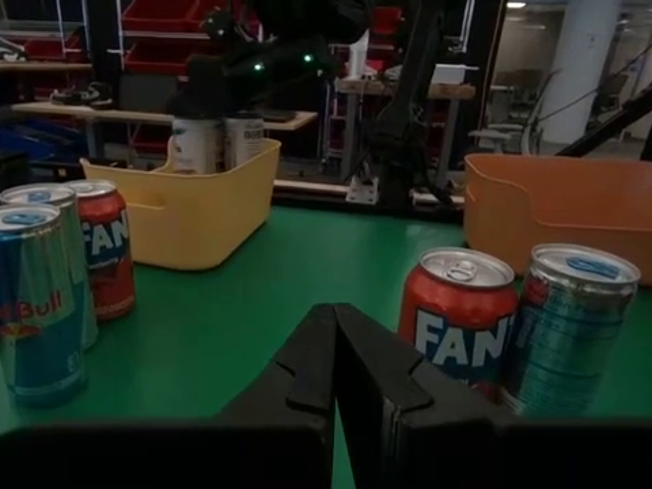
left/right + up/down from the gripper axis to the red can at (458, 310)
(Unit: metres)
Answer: In gripper coordinates, pointing the fingers straight at the red can at (458, 310) calls for a shift of 0.084 m to the right and 0.061 m down.
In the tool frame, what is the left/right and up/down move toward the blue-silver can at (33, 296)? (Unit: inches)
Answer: Shift 6.8 in to the left and 2.7 in down.
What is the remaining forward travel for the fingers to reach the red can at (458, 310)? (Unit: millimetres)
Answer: Looks like 123 mm.
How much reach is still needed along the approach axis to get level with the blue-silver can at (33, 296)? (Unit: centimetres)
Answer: 15.5 cm ahead.
